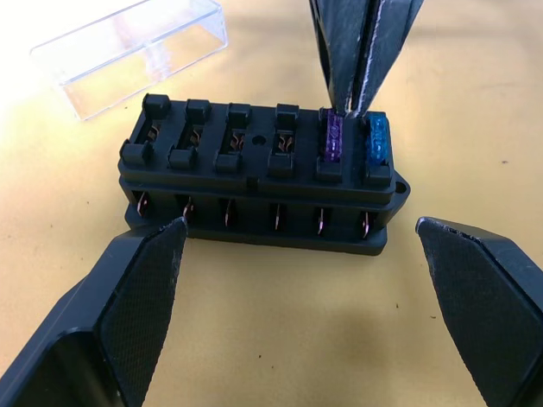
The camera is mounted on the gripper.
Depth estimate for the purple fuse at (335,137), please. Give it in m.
It's roughly 0.115 m from the lens.
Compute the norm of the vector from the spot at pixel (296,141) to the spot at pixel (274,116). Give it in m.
Looks like 0.013 m.
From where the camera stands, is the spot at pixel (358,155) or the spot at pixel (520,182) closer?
It's the spot at pixel (358,155).
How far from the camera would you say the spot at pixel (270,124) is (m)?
0.123 m from the camera.
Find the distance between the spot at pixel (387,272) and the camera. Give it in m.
That's 0.125 m.
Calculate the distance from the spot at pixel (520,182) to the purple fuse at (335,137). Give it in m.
The distance is about 0.094 m.
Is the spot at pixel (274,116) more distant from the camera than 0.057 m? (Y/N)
Y
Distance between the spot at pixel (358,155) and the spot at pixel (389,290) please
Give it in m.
I get 0.049 m.
